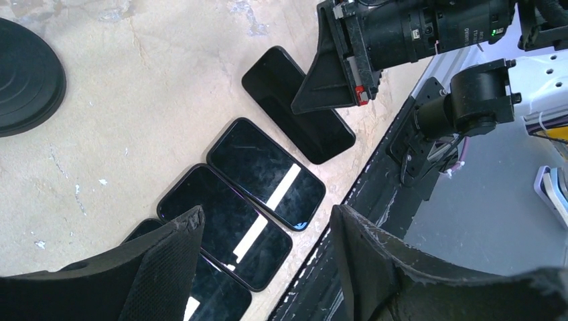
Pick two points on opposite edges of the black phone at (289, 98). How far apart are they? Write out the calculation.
Real size ~ 14.9 cm
Edges: (258, 61), (336, 154)
Apparent size = sqrt((336 - 258)**2 + (154 - 61)**2) = 121 px
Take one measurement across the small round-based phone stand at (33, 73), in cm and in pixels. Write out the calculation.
Real size ~ 9.0 cm
Edges: (33, 33), (33, 128)
Apparent size = 128 - 33 = 95 px
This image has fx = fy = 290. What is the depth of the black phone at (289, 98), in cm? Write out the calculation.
Distance from the camera = focal length * real size / apparent size = 290 * 14.9 / 121 = 35.7 cm
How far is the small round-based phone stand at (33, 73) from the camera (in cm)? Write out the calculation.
Distance from the camera = focal length * real size / apparent size = 290 * 9.0 / 95 = 27.5 cm
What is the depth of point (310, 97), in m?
0.309
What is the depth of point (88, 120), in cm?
28.6
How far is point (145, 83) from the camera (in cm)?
31.6
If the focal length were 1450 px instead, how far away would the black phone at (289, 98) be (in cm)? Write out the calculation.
Distance from the camera = focal length * real size / apparent size = 1450 * 14.9 / 121 = 178.6 cm
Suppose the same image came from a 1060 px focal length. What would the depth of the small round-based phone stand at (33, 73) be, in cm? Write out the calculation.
Distance from the camera = focal length * real size / apparent size = 1060 * 9.0 / 95 = 100.4 cm
